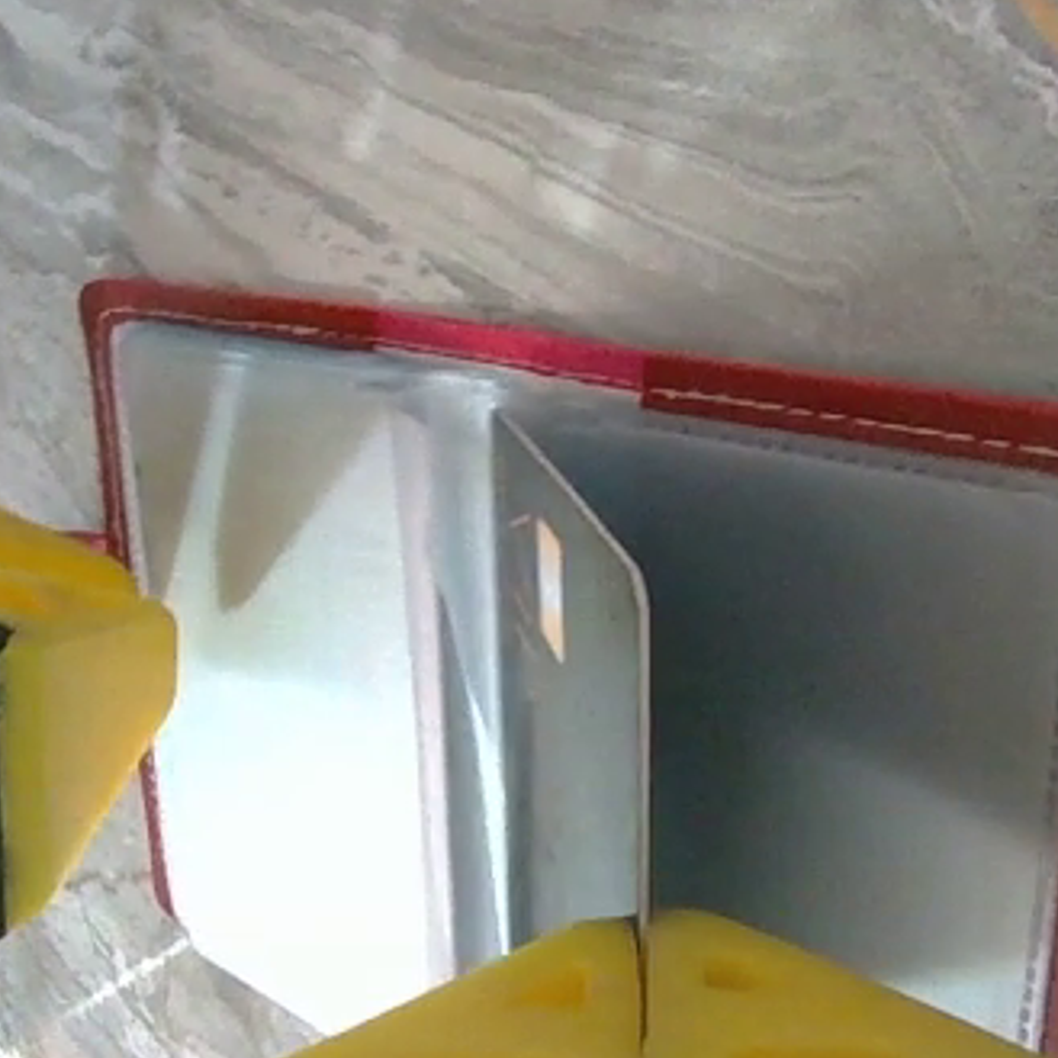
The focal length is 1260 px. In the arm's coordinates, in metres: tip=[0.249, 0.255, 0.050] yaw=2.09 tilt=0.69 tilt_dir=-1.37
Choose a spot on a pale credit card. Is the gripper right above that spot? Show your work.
Pale credit card: pixel (577, 699)
Going straight down, the gripper lands at: (861, 806)
Offset right in the image ≈ -0.032 m
Offset up in the image ≈ 0.004 m
Image right, in the arm's axes = (cos(yaw), sin(yaw)) = (cos(2.09), sin(2.09)) = (-0.496, 0.868)
Image up, in the arm's axes = (-sin(yaw), cos(yaw)) = (-0.868, -0.496)
Move = offset right · image right + offset up · image up = -0.032 · (-0.496, 0.868) + 0.004 · (-0.868, -0.496) = (0.012, -0.030) m
New position = tip + move = (0.249, 0.255) + (0.012, -0.030) = (0.261, 0.225) m
Length of the move = √(0.012² + (-0.030)²) = 0.032 m
Lined up (within 0.02 m)? 0.032 ≥ 0.02, so no
